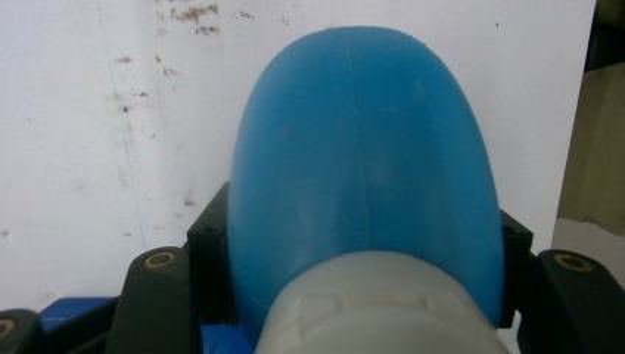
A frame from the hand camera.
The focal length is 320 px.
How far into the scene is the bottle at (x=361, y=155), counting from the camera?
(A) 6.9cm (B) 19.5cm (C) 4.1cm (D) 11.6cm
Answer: (A) 6.9cm
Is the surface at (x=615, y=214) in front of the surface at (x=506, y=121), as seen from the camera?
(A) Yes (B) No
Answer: (B) No
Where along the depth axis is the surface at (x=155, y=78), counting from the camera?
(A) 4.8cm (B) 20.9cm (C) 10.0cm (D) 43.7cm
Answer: (B) 20.9cm
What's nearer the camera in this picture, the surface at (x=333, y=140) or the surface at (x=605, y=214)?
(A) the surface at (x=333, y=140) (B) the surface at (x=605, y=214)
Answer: (A) the surface at (x=333, y=140)
